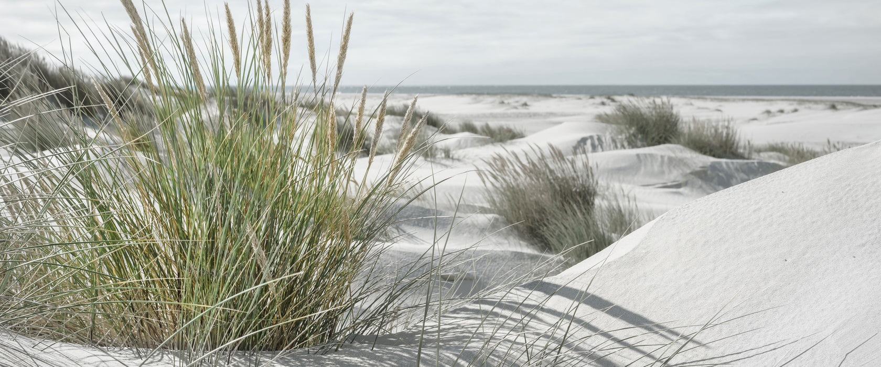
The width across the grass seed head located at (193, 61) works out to 0.02m.
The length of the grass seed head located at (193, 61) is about 0.21m.
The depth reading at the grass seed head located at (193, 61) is 1.54m.
